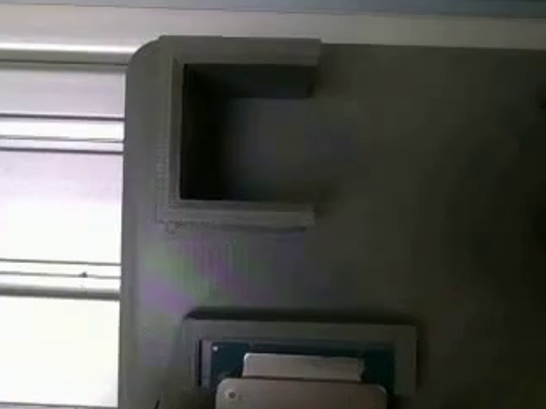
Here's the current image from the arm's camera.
The distance from the empty fixture pocket at (x=240, y=138) to the point at (x=194, y=56) is 3.9 cm.
The distance from the point at (x=10, y=103) to the point at (x=405, y=315) is 12.0 cm.
The distance from the point at (x=523, y=19) to the point at (x=511, y=19) is 0.3 cm.
The distance from the point at (x=135, y=254) to the point at (x=7, y=224) is 3.8 cm.
